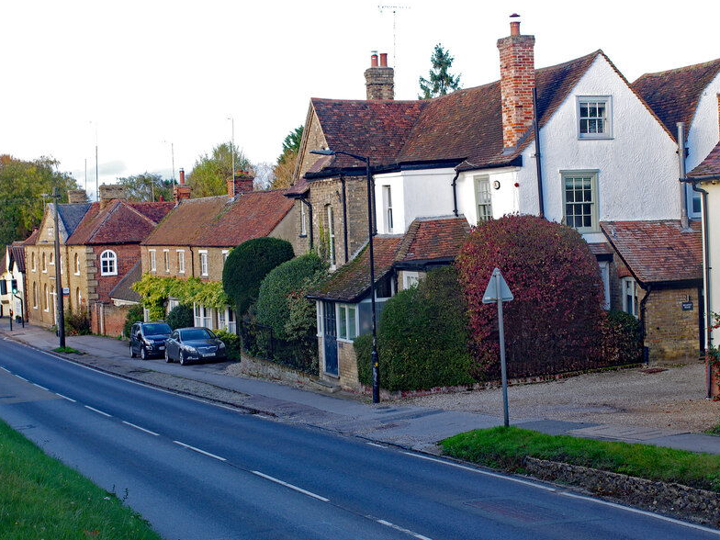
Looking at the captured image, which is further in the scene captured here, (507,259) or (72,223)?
(72,223)

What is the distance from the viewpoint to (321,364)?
2929 centimetres

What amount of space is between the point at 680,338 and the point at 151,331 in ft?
86.4

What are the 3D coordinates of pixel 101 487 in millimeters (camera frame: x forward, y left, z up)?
(13308, 4147, -3483)

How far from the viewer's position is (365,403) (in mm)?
24348

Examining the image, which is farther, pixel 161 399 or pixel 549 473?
pixel 161 399

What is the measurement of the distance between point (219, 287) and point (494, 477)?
1161 inches

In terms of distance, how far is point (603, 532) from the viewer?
423 inches

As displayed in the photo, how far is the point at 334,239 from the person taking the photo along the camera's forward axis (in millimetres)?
31823

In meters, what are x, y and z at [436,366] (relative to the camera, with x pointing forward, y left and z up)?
(24.03, -2.23, -2.81)

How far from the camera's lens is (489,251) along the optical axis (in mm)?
23792

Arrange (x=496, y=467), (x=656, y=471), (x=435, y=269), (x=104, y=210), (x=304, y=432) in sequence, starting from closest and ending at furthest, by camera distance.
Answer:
(x=656, y=471) → (x=496, y=467) → (x=304, y=432) → (x=435, y=269) → (x=104, y=210)

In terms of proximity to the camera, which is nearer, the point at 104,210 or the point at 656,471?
the point at 656,471

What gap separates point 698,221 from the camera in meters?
29.1

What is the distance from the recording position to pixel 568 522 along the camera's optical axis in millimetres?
11308

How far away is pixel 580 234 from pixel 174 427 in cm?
1403

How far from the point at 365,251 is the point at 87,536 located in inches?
882

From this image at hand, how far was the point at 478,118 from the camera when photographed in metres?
30.7

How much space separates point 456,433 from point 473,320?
6398 mm

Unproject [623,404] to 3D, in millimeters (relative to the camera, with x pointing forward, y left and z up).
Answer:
(20267, -6451, -3298)

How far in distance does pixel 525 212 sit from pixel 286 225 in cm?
1521

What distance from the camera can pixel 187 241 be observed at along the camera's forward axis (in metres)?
47.6

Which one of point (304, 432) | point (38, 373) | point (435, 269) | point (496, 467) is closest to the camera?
point (496, 467)
